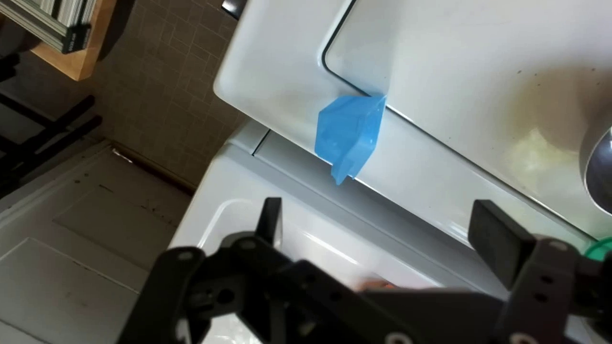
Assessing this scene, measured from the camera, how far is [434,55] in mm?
321

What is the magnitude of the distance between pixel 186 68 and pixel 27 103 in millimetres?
766

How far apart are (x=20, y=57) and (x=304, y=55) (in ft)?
5.225

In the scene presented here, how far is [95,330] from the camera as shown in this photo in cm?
106.6

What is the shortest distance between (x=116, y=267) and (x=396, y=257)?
3.738 ft

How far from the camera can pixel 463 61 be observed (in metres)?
0.319

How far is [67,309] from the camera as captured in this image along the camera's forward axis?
3.499ft

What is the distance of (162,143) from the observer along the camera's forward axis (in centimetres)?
153.2

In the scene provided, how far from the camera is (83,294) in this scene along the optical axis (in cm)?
112.0

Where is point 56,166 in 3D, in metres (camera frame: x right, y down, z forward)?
(-0.949, -0.026, 1.321)

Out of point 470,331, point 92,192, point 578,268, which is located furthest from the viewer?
point 92,192

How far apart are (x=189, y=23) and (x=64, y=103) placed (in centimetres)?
69.9

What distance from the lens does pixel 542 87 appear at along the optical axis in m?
0.317

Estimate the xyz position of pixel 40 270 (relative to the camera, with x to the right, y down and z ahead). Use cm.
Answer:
(-84.3, 30.7, 110.4)

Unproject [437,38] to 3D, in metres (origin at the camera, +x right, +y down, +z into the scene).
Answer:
(0.115, -0.121, 0.313)

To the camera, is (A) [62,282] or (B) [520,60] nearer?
(B) [520,60]

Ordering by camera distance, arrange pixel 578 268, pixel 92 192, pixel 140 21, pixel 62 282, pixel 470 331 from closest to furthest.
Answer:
1. pixel 470 331
2. pixel 578 268
3. pixel 62 282
4. pixel 140 21
5. pixel 92 192

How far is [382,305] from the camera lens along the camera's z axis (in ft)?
0.290

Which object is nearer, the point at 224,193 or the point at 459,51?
the point at 459,51

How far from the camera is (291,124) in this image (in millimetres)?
378

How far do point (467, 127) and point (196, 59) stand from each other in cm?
118.4

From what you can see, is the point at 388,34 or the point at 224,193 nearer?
the point at 388,34

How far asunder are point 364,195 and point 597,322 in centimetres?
38.1
